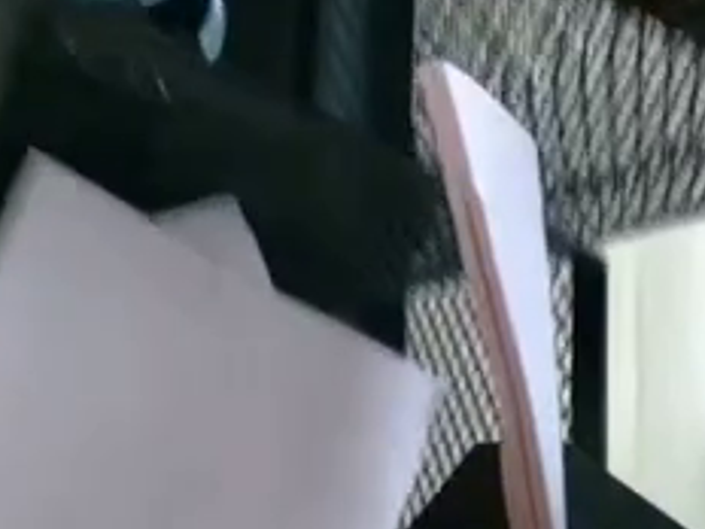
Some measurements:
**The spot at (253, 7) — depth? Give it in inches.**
Close to 5.7 inches.

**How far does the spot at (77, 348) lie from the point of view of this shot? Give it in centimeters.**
It's about 12.4 centimeters away.

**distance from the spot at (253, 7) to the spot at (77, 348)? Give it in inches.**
Around 2.2 inches.

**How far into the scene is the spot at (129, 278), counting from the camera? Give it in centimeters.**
About 12.8 centimeters.

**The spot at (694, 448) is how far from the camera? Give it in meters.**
Estimated at 0.289 meters.

